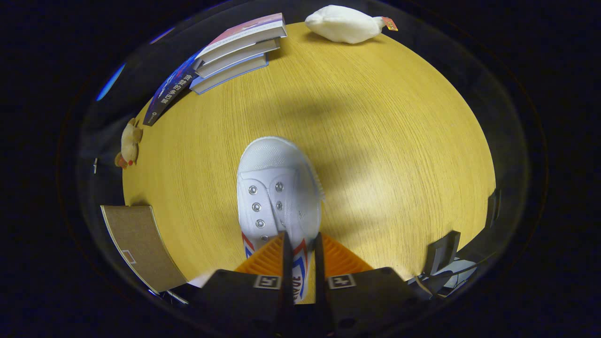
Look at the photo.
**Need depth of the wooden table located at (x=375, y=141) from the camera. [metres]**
Close to 0.171 metres.

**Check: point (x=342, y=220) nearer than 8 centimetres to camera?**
No.

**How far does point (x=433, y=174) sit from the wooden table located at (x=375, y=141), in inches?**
3.9 inches or so.

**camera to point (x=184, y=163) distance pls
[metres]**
Somewhere near 0.211 metres.

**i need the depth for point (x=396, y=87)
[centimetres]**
Around 17.0 centimetres.

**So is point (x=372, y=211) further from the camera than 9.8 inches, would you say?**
No.

